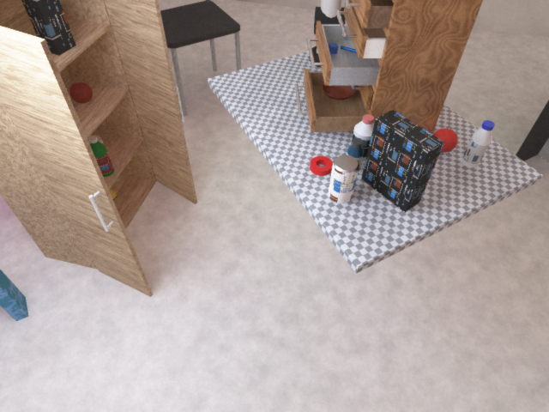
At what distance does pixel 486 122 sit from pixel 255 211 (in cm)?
112.5

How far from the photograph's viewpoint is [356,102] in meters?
1.38

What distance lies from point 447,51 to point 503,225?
1.19 m

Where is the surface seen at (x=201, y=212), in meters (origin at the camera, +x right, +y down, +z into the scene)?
(-0.354, 0.031, 1.971)

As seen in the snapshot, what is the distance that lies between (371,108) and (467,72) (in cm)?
206.7

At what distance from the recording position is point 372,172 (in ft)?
3.63

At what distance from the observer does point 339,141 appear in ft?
4.18

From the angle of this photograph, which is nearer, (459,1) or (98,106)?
(459,1)

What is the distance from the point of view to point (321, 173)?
116.3cm

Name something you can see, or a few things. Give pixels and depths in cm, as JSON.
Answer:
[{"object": "bowl", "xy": [338, 92], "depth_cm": 140.9}]

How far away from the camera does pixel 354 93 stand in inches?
55.52

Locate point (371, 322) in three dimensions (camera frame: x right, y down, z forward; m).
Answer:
(0.380, 0.457, 1.605)

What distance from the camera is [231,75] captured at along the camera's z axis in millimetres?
1516

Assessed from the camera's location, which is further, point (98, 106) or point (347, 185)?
point (98, 106)

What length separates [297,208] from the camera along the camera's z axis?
78.60 inches

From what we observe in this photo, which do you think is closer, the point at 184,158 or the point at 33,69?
the point at 33,69

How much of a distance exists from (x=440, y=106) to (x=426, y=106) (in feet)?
0.14

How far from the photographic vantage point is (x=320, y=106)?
136.1cm
